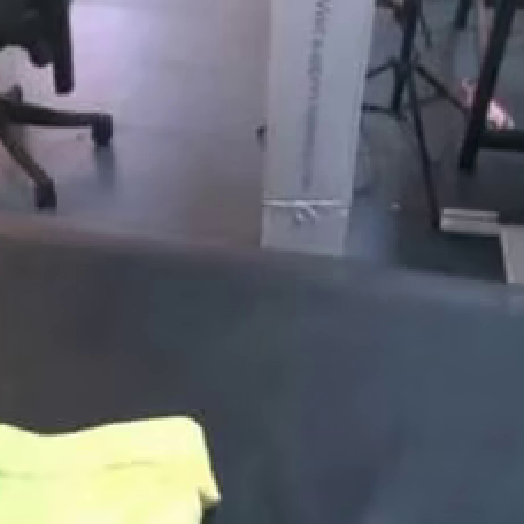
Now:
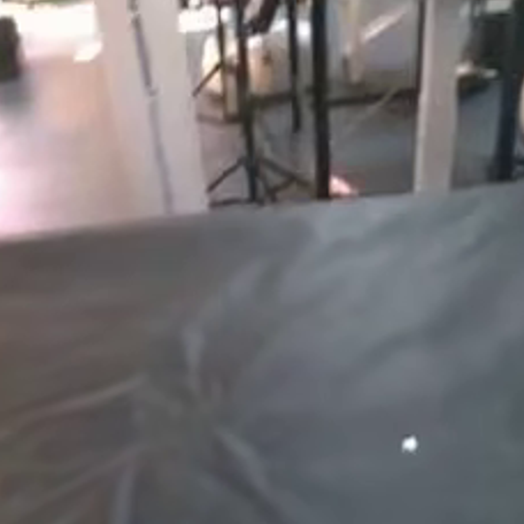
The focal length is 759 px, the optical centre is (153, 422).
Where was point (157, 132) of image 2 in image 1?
[321, 39]
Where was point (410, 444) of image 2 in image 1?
out of view
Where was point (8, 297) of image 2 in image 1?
[109, 359]
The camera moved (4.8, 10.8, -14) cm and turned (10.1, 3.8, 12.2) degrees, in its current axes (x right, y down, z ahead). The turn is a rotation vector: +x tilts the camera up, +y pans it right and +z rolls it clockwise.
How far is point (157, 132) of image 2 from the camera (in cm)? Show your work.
Same point in image 1: (321, 39)
Lens distortion: small
With the camera's turn undone = (321, 39) rotated by (-10.1, -3.8, -12.2) degrees = (195, 177)
Shift in y = 177 - 132 = 45 px
Pixels from centre = 177 - 422 = -245 px
Depth = (focal length × move down - pixels from centre × move ahead) / shift = (759 × 10.8 - (-245) × (-14)) / 45 = (8197.2 - 3430) / 45 = 4767.2 / 45 = 105.9 cm
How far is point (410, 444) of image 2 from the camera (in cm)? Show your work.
Same point in image 1: out of view, so can't triangulate
Depth ≈ 29.1 cm
